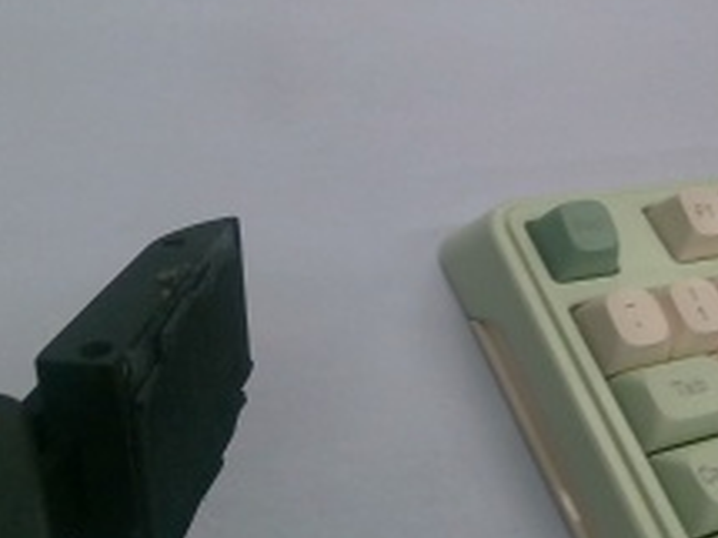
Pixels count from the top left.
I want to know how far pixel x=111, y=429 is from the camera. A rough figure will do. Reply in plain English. The range from the camera to pixel x=111, y=429 is 7 centimeters.
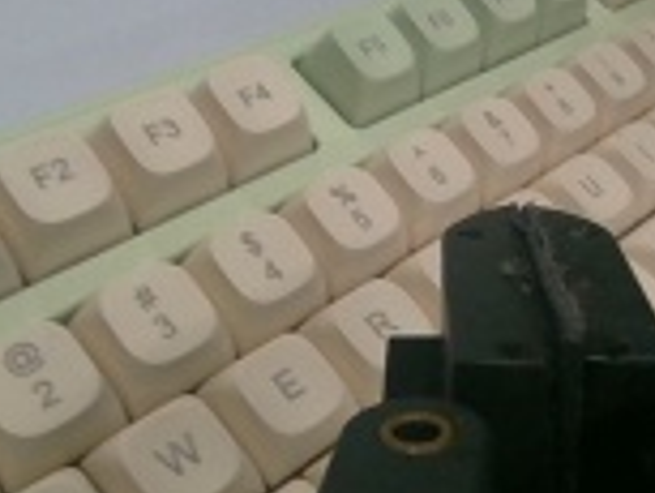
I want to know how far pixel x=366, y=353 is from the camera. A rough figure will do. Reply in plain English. The range from the camera to pixel x=366, y=353 is 13 centimeters.
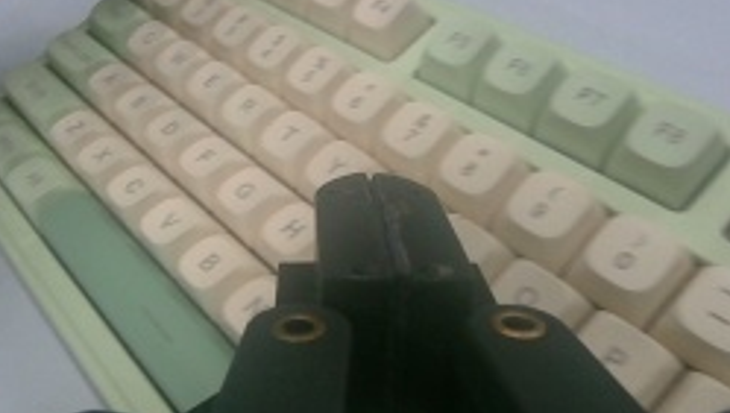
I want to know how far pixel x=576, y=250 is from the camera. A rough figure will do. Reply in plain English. The range from the camera to pixel x=576, y=250 is 13 centimeters.
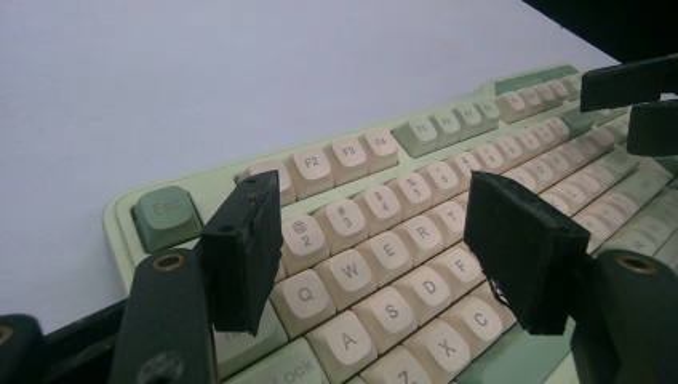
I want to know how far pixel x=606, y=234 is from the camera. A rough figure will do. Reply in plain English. The range from the camera to pixel x=606, y=234 is 16 centimeters.
